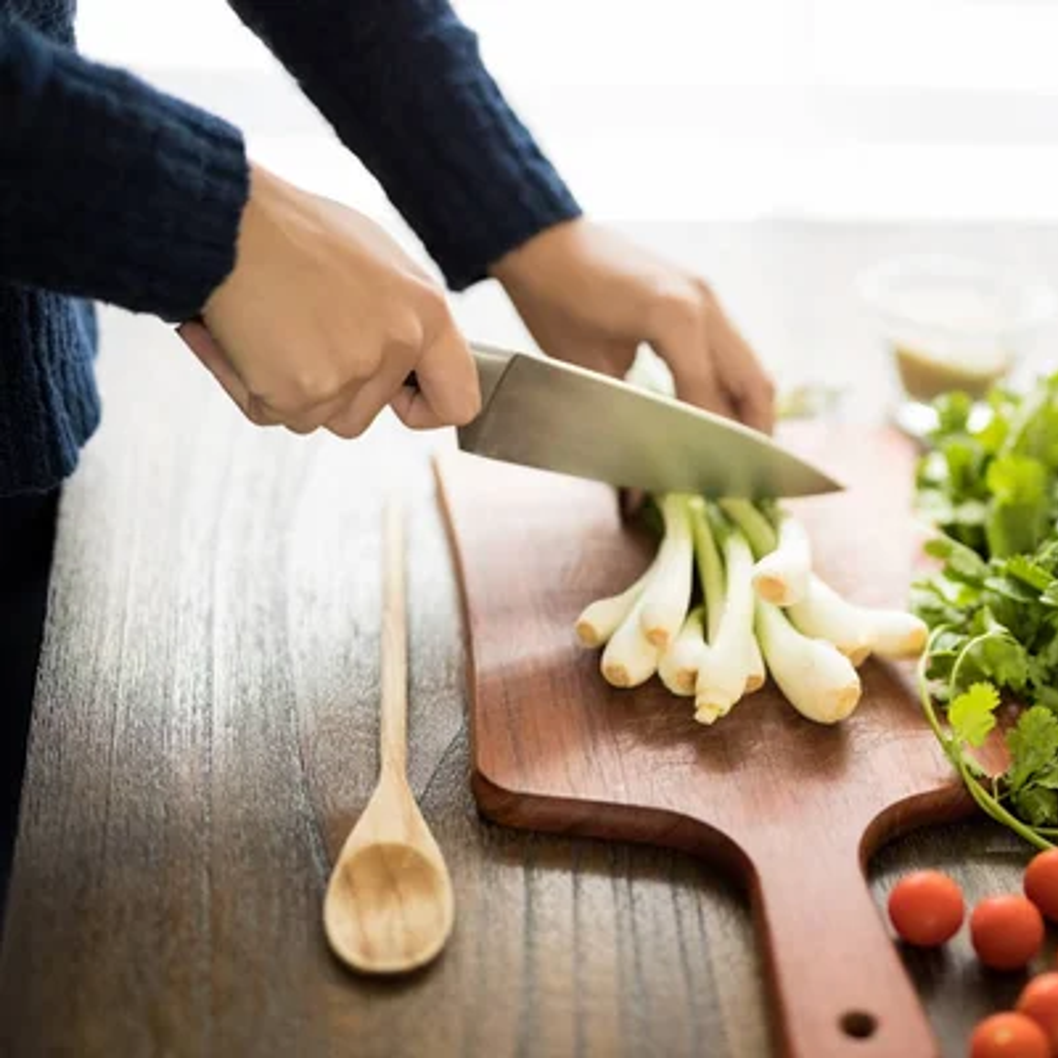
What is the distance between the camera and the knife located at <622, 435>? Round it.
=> about 4 feet
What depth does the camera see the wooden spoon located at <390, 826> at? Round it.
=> about 4 feet
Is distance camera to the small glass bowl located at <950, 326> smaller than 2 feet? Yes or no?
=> no
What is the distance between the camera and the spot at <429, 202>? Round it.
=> about 4 feet
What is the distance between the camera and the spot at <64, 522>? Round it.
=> about 4 feet
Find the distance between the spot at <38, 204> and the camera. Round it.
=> about 3 feet
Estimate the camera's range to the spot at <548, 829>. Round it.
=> about 4 feet
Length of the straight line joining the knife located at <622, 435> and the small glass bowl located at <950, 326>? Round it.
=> about 1 foot
